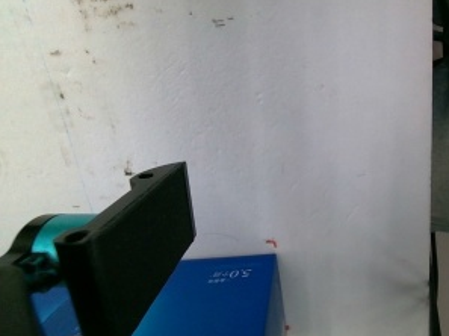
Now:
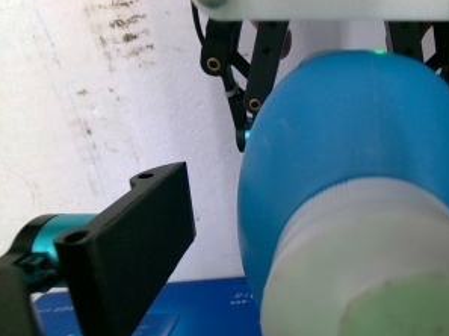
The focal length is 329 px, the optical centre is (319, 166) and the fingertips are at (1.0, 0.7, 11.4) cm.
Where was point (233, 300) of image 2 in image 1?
[211, 279]
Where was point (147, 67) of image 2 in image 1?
[126, 28]
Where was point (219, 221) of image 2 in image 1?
[200, 197]
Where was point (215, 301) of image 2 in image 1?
[191, 281]
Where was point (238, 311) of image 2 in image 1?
[216, 288]
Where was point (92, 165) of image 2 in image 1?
[65, 133]
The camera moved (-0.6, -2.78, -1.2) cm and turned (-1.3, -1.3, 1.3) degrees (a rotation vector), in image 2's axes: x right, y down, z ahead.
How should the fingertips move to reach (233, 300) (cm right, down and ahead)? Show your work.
Same point in image 1: (211, 279)
Lens distortion: small
Corrected for the turn = (211, 279) rotated by (1.3, 1.3, -1.3) degrees = (222, 272)
Shift in y = 272 - 300 = -28 px
Pixels from centre = 272 - 166 = 106 px
Depth = (focal length * move down - pixels from centre * move ahead) / shift = (329 * (-2.78) - 106 * (-1.2)) / (-28) = (-914.62 - (-127.2)) / (-28) = -787.42 / (-28) = 28.1 cm
Right of the camera = (x - centre x) * depth / focal length = (233 - 319) * 28.1 / 329 = -7.3 cm
Down from the camera = (y - centre y) * depth / focal length = (300 - 166) * 28.1 / 329 = 11.4 cm
From the fingertips = (right, down, depth) - fingertips = (-7.3, 11.4, 28.1) - (1.0, 0.7, 11.4) = (-8.3, 10.7, 16.7) cm
Would the fingertips close on that exact spot? no
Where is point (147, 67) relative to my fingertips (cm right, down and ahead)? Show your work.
Same point in image 1: (126, 28)
Lens distortion: small
Corrected for the turn = (126, 28) rotated by (1.3, 1.3, -1.3) degrees = (131, 25)
Shift in y = 25 - 67 = -42 px
Pixels from centre = 25 - 166 = -141 px
Depth = (focal length * move down - pixels from centre * move ahead) / shift = (329 * (-2.78) - (-141) * (-1.2)) / (-42) = (-914.62 - 169.2) / (-42) = -1083.82 / (-42) = 25.8 cm
Right of the camera = (x - centre x) * depth / focal length = (147 - 319) * 25.8 / 329 = -13.5 cm
Down from the camera = (y - centre y) * depth / focal length = (67 - 166) * 25.8 / 329 = -7.8 cm
From the fingertips = (right, down, depth) - fingertips = (-13.5, -7.8, 25.8) - (1.0, 0.7, 11.4) = (-14.5, -8.5, 14.4) cm
Would the fingertips close on that exact spot? no
